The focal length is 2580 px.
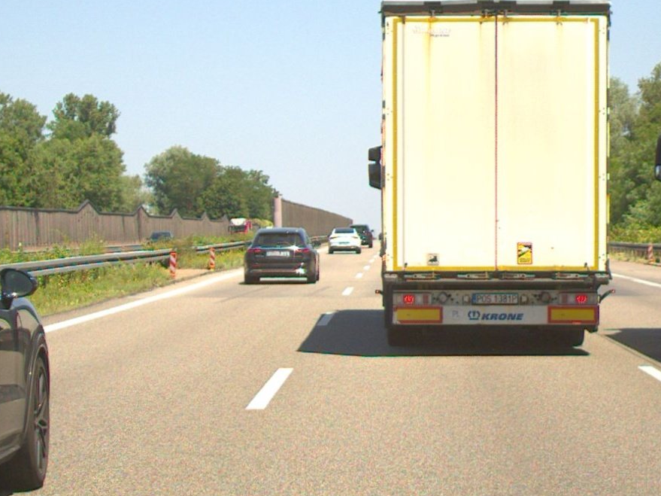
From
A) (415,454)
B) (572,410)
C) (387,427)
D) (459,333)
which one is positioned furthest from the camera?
(459,333)

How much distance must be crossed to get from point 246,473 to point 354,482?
0.94 metres

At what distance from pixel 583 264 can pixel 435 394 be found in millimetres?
5763

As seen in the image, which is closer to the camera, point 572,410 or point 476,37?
point 572,410

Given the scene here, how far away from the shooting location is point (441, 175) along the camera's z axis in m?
27.9

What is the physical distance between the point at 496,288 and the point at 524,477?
47.3ft

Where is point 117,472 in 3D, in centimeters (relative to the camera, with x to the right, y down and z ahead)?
(-130, 136, 1580)

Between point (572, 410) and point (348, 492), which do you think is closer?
point (348, 492)

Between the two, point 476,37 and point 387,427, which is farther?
point 476,37

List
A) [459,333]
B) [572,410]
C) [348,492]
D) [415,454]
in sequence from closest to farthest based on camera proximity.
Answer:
[348,492] < [415,454] < [572,410] < [459,333]

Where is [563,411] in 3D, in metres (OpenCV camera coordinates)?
(1.85, 1.29, 20.50)

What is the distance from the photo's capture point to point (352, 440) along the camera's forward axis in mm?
18055

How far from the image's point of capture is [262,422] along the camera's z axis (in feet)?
64.4

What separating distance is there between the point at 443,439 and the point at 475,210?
396 inches

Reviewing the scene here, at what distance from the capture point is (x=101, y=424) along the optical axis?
19.6 metres

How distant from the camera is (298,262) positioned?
65.0 meters

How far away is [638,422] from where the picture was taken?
19630 mm

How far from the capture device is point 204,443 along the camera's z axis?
1787cm

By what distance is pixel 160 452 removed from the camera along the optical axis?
17134mm

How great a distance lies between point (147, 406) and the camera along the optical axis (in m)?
21.3

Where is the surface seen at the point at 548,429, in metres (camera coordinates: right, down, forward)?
(1.62, 1.33, 19.12)

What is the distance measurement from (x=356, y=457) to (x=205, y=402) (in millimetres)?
5192

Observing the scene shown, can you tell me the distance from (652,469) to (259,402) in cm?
619
